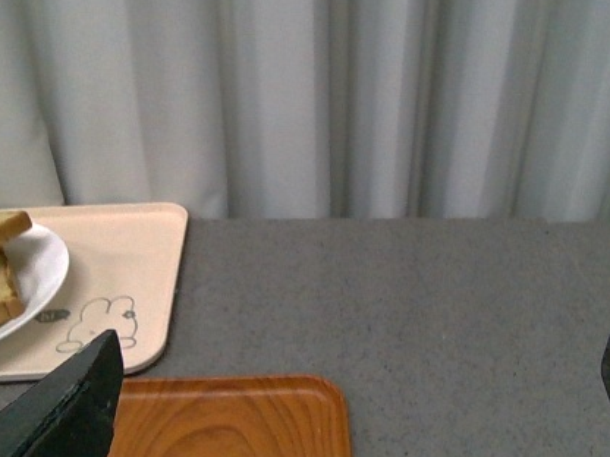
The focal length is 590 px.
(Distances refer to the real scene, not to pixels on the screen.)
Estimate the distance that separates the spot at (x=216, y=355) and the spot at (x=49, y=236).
~23.6 cm.
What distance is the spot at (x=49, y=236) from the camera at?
~59.9 cm.
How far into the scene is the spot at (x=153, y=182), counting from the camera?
~67.7 cm.
